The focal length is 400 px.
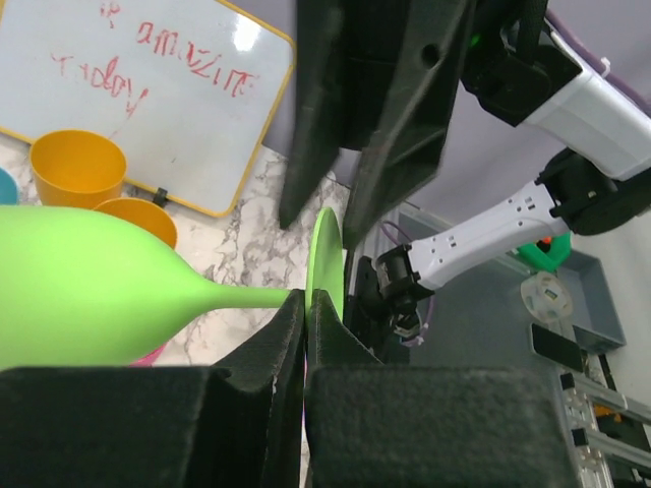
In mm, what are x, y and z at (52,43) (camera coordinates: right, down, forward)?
(-353, -263, 503)

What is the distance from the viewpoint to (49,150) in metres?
0.398

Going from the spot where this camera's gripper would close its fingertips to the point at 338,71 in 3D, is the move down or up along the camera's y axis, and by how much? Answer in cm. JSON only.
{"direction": "up", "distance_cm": 10.2}

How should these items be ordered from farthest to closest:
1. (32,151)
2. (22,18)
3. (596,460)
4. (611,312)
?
1. (611,312)
2. (596,460)
3. (22,18)
4. (32,151)

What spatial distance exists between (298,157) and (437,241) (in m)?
0.404

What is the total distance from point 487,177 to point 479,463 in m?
0.863

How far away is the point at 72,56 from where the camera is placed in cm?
51.2

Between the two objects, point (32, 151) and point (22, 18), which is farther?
point (22, 18)

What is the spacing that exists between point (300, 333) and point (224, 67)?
540 mm

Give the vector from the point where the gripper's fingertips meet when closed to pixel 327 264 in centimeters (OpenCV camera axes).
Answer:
(0.6, -1.2, 1.7)

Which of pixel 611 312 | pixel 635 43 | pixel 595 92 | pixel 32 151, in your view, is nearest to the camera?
pixel 595 92

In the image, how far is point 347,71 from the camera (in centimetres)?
19.6

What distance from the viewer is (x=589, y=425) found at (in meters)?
0.780

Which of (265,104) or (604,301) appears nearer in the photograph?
(265,104)

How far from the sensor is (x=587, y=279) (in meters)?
2.543

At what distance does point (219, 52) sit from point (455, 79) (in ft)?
1.527

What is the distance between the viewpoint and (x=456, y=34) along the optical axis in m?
0.158

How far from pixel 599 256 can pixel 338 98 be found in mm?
2942

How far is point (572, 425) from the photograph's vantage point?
76.6 cm

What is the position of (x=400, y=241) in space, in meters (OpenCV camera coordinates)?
(0.145, -0.015, 0.814)

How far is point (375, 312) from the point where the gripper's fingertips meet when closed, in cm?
50.3

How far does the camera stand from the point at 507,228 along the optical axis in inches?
18.61

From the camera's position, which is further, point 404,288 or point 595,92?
point 404,288

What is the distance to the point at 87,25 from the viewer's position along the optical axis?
1.655ft

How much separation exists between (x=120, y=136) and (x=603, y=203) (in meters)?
0.603

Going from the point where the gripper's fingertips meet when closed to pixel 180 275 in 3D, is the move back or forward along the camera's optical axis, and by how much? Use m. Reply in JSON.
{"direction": "forward", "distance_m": 0.019}

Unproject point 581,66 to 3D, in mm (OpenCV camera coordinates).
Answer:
(179, -129, 279)
